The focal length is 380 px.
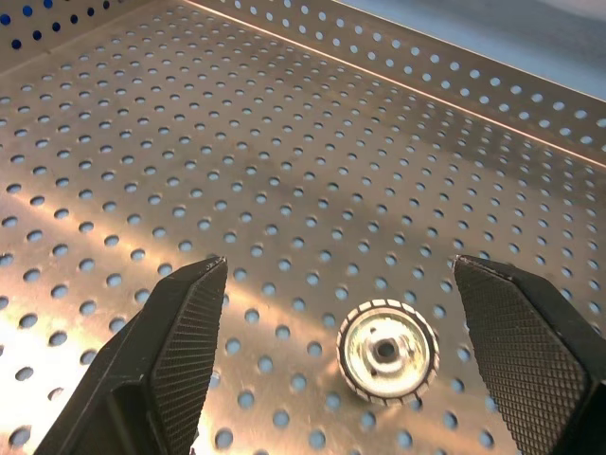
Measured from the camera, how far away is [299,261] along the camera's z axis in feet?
0.620

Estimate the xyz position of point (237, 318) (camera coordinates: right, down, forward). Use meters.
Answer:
(-0.028, 0.040, 0.166)

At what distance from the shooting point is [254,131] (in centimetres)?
24.3

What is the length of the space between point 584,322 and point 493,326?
19mm

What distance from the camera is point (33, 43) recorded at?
0.797 feet

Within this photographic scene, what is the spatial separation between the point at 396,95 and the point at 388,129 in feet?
0.145

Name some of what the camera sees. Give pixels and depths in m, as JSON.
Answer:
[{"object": "roller", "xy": [387, 352], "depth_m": 0.142}]

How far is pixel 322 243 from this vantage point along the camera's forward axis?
19.8 centimetres

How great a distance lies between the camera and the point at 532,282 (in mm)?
77

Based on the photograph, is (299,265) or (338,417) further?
(299,265)

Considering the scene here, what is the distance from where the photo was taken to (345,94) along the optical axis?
283mm

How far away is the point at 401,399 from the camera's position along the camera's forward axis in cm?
13.6

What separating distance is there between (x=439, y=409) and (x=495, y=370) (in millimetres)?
88

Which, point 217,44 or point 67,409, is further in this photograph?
point 217,44

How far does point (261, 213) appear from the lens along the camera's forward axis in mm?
202

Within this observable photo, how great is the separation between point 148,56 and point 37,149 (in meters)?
0.114

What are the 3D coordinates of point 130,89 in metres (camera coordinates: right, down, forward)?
(-0.113, -0.094, 0.245)
